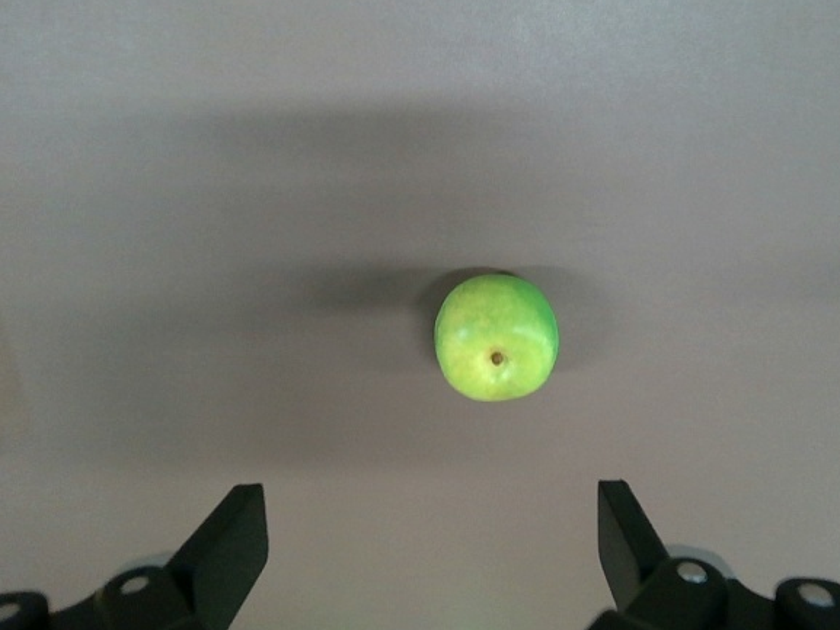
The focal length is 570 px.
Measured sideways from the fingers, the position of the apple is 3.0cm right.
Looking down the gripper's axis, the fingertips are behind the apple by 18.3cm.
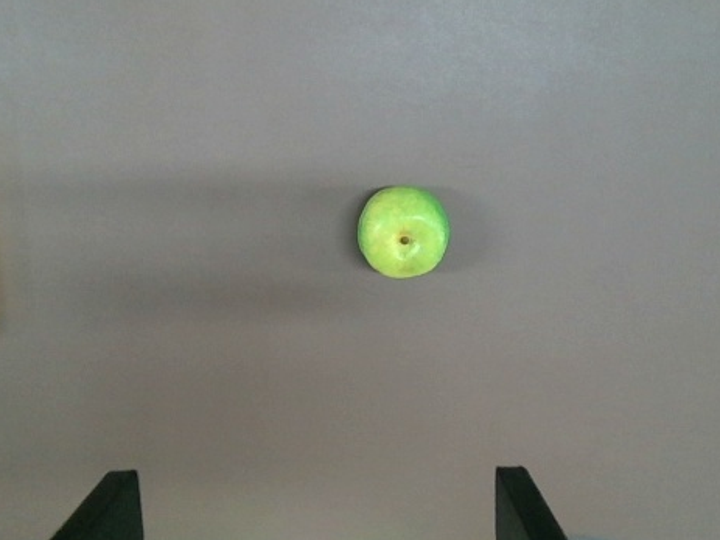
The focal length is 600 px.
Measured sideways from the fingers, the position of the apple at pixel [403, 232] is 5.3cm right.
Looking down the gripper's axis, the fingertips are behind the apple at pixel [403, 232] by 36.0cm.
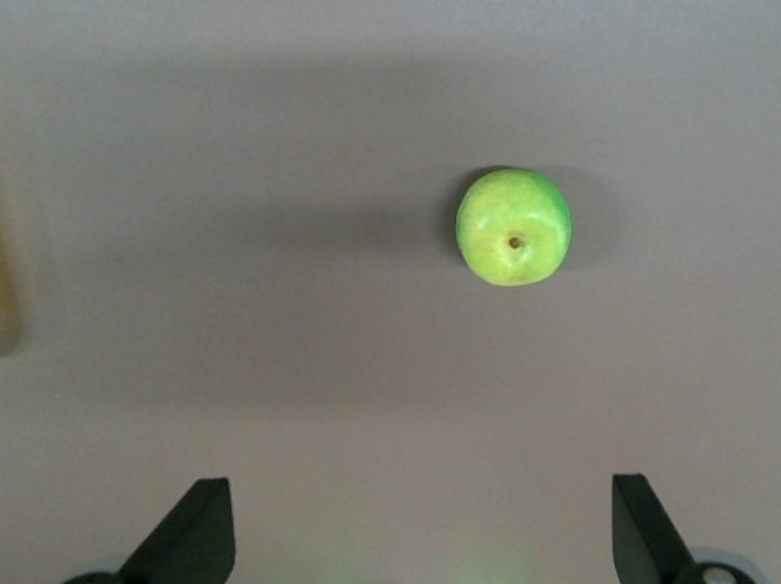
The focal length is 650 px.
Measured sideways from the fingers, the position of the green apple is 4.5cm right.
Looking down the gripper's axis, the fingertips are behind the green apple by 27.6cm.
